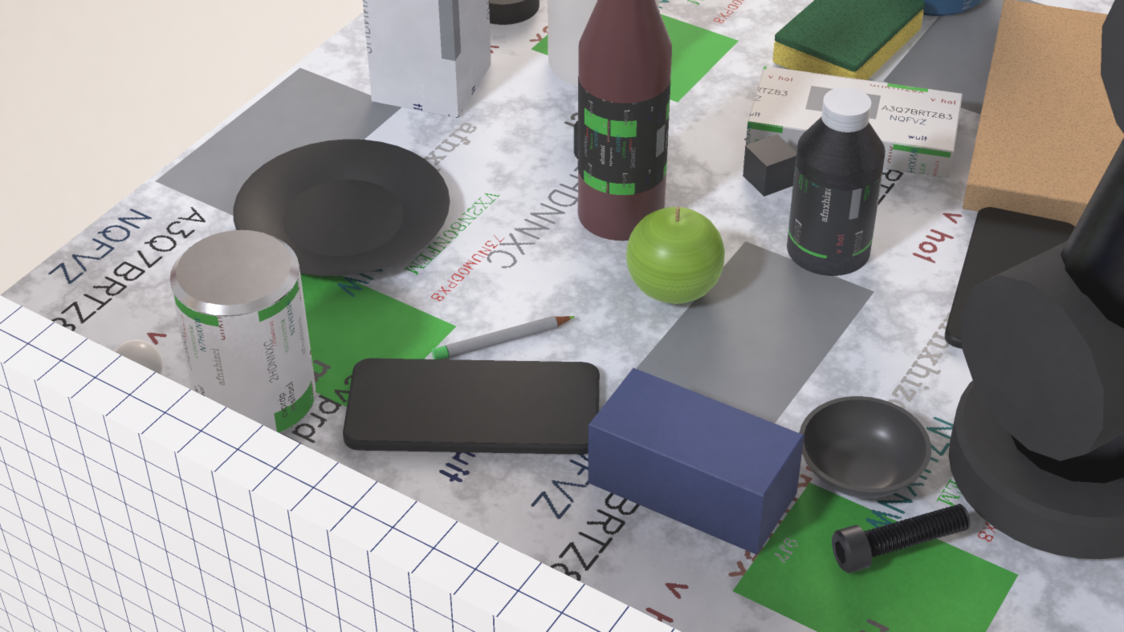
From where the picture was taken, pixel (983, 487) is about 1.03 metres away.
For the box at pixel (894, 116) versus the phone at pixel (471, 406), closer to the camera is the phone.
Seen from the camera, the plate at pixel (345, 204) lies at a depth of 1.25 metres.
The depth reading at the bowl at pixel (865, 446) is 1.08 metres.
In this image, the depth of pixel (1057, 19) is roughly 1.38 metres.
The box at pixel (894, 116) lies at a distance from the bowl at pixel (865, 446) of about 0.31 metres.
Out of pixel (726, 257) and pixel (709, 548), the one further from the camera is pixel (726, 257).
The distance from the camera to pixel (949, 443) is 1.09 metres.
